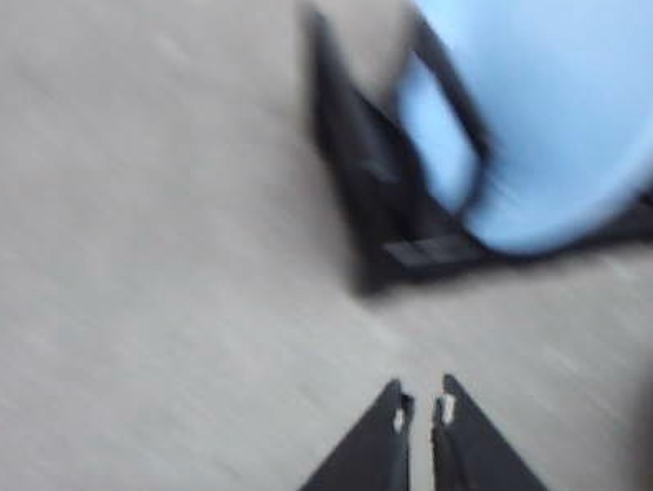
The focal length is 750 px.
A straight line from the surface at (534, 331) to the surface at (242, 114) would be 209mm long.
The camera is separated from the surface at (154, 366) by 322mm.
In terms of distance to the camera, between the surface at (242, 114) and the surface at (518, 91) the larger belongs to the surface at (242, 114).
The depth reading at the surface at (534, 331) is 334mm.
